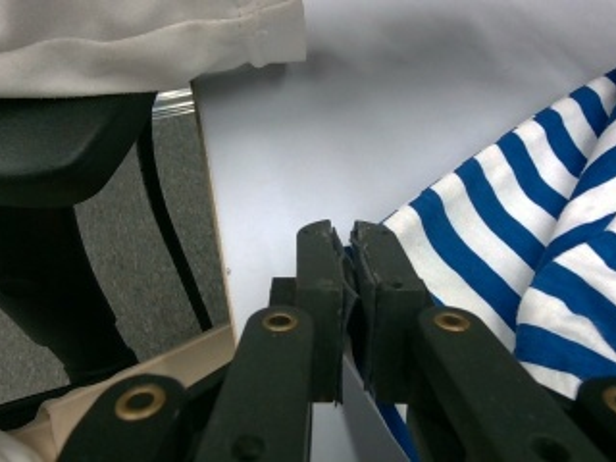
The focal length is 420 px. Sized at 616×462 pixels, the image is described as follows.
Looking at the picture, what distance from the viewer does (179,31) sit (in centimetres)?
14.6

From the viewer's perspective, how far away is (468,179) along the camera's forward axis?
0.14 metres

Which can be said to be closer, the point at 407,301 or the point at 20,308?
the point at 407,301

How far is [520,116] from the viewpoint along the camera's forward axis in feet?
0.55

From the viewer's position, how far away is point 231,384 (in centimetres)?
5.6

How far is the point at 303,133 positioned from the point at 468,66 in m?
0.08

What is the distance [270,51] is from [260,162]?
0.149 ft

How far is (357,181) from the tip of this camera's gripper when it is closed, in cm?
5.0

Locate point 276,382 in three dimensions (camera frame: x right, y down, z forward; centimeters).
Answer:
(-0.4, 2.0, 5.6)

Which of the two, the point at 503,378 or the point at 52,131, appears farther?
the point at 52,131

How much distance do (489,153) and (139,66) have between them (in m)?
0.13

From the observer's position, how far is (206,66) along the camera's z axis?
159 millimetres

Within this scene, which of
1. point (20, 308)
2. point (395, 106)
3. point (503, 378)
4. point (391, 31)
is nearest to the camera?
point (503, 378)

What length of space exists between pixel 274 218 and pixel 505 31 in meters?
0.15

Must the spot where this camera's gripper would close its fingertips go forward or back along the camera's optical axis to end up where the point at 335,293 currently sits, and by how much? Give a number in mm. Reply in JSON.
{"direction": "back", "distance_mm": 37}

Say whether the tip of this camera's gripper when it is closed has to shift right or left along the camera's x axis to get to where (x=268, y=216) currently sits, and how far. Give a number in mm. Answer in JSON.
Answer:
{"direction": "left", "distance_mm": 23}

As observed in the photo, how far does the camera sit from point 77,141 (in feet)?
0.43

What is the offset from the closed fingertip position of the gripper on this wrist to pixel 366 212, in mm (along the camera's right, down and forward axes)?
(12, -13, 35)

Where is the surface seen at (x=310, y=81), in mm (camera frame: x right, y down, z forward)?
(1, -66, 186)

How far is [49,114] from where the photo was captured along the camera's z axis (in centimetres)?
13.7

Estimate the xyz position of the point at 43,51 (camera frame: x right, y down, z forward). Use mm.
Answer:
(-87, -59, 137)

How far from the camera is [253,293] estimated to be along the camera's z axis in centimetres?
13.3

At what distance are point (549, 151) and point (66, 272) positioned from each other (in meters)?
0.27

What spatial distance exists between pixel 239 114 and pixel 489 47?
0.12 meters

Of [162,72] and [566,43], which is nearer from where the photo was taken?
[162,72]

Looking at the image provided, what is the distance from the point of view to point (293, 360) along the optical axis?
0.198 ft

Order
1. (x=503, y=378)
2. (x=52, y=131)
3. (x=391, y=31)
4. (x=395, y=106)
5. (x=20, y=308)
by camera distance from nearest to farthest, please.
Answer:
(x=503, y=378) < (x=52, y=131) < (x=395, y=106) < (x=391, y=31) < (x=20, y=308)
